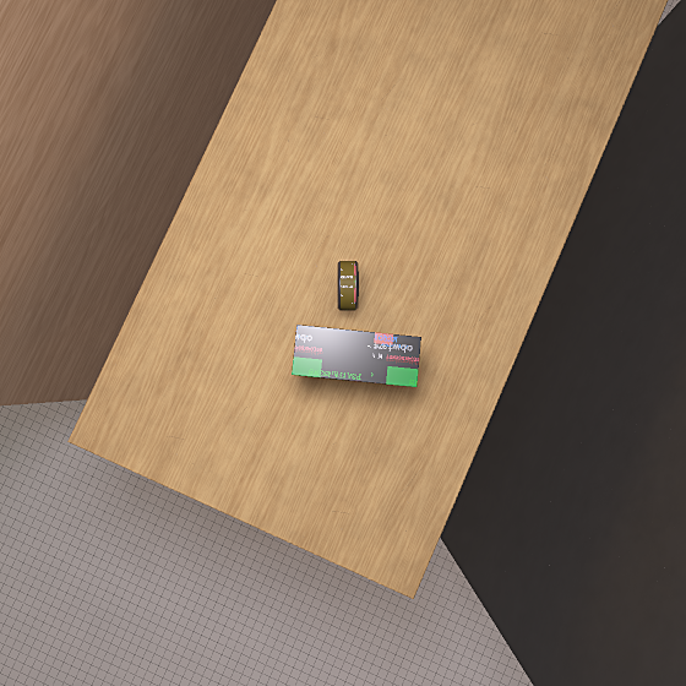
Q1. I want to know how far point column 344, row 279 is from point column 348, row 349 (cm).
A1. 12.6 cm

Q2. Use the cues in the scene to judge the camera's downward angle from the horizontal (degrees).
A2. 86°

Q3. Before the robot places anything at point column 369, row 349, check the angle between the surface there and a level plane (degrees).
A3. 0°

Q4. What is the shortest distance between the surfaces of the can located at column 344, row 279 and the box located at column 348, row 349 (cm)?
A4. 3.9 cm

